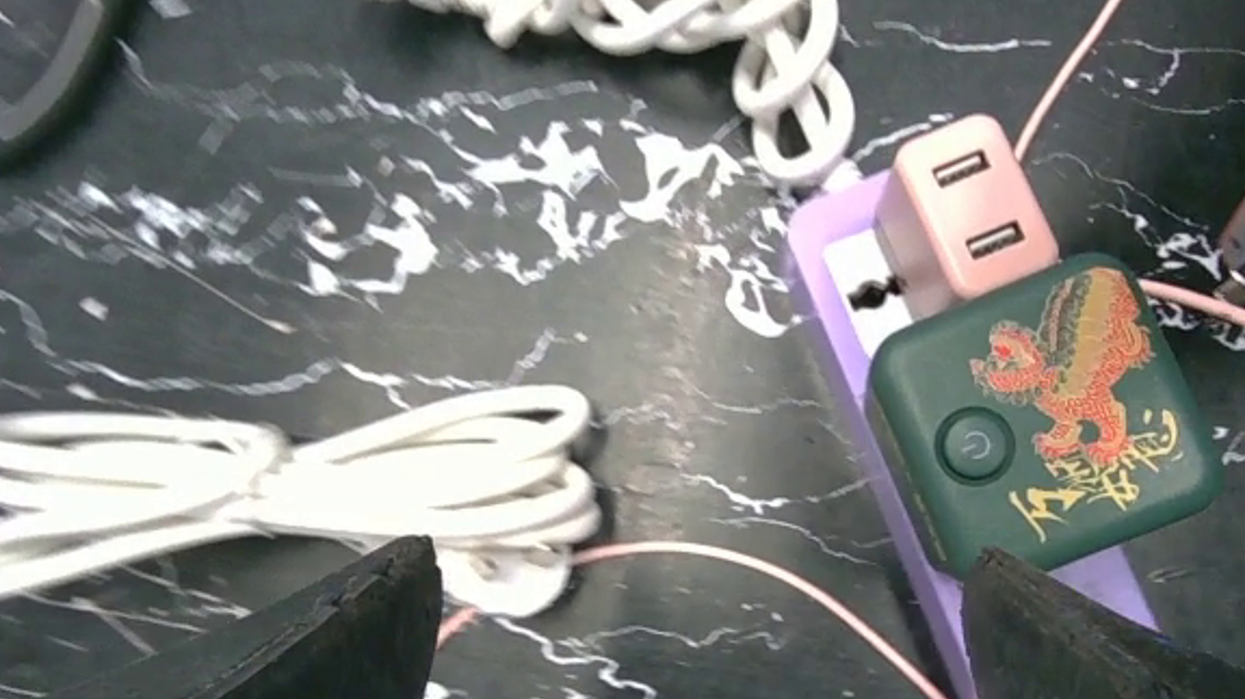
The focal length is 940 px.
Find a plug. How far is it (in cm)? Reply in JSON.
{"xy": [962, 226], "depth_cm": 20.5}
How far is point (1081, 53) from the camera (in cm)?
28.6
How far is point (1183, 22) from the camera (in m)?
0.287
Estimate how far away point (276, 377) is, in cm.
28.6
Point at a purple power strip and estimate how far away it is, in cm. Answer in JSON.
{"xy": [834, 217], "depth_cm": 25.2}
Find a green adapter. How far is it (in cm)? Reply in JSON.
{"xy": [1038, 427], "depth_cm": 18.3}
